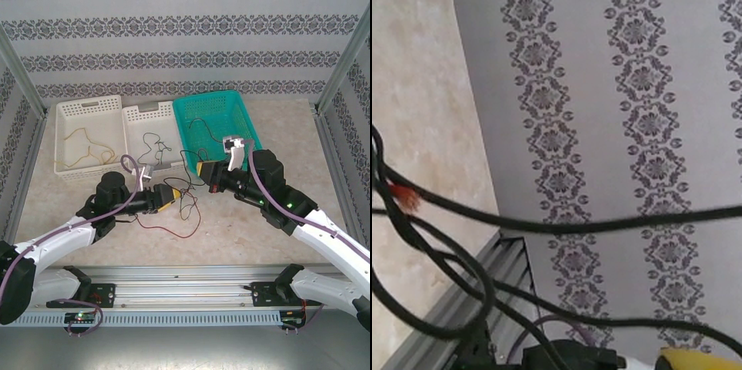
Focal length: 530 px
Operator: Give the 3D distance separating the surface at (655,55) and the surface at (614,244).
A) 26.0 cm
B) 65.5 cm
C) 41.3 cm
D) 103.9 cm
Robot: A)
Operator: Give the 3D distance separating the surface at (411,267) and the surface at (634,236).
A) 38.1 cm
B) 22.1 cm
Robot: A)
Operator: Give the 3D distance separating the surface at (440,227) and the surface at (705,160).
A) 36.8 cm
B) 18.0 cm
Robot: A)
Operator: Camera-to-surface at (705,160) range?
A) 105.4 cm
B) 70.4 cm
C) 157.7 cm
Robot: B)
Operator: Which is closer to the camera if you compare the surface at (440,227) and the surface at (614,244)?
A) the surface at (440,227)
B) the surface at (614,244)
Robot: A)
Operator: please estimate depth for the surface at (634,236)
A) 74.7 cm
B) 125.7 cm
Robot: A)
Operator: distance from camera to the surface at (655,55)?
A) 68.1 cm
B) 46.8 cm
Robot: A)
